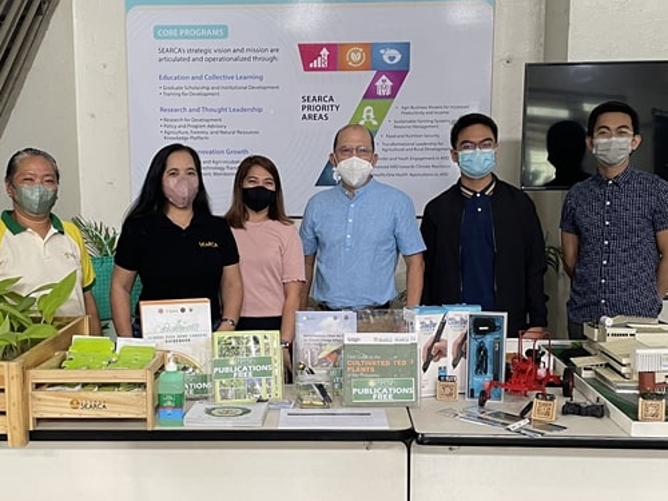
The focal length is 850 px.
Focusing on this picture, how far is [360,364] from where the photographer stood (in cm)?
235

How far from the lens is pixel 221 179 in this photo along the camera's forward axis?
4651mm

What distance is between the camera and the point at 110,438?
2110mm

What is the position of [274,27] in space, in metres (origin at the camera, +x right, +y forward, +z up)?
(-0.32, 4.55, 1.17)

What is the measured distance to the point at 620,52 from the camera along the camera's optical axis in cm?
418

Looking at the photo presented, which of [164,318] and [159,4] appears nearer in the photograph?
[164,318]

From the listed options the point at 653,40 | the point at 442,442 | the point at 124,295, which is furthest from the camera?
the point at 653,40

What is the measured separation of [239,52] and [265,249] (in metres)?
1.67

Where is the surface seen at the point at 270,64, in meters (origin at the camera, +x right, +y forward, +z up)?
(-0.34, 4.55, 0.98)

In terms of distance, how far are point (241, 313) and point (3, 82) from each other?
217cm

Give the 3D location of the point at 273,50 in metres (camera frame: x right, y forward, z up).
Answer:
(-0.33, 4.55, 1.05)

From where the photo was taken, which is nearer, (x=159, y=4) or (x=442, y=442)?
(x=442, y=442)

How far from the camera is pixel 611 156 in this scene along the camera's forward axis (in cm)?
342

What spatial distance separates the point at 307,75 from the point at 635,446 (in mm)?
2957

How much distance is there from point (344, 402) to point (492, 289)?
3.81ft

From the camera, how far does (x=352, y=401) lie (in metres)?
2.34

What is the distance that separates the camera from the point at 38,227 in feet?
9.38

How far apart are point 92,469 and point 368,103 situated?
9.43ft

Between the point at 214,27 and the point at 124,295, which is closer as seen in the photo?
the point at 124,295

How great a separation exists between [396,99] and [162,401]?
272cm

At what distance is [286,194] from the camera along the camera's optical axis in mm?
4626

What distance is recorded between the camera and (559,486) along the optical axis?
213 centimetres

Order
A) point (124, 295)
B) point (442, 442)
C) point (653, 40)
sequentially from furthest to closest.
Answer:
point (653, 40) → point (124, 295) → point (442, 442)
